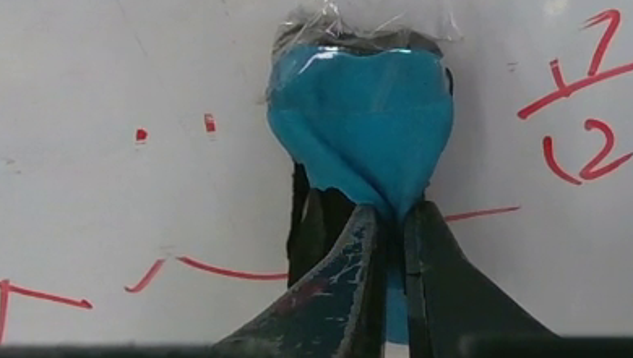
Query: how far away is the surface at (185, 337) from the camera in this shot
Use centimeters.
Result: 18.6 centimeters from the camera.
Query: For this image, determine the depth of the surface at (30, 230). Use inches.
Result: Its depth is about 6.8 inches.
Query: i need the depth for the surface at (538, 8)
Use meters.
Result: Roughly 0.134 meters.
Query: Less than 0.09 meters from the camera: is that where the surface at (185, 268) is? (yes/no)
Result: No.
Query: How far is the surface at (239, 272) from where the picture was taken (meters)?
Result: Around 0.174 meters.
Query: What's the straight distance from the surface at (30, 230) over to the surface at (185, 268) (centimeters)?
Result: Roughly 3.5 centimeters in a straight line.
